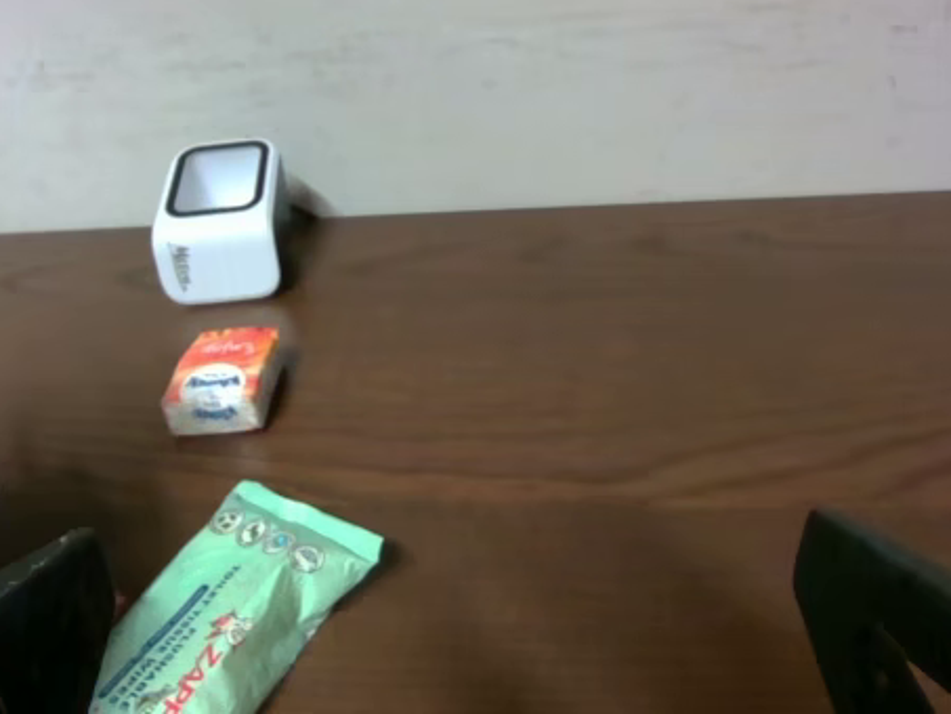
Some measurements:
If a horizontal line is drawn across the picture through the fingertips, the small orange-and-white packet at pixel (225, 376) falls above it.
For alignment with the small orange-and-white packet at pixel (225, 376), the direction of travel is left.
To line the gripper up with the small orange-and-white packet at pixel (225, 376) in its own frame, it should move 0.11 m left and 0.10 m down.
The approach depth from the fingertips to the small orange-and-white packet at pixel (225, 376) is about 0.24 m.
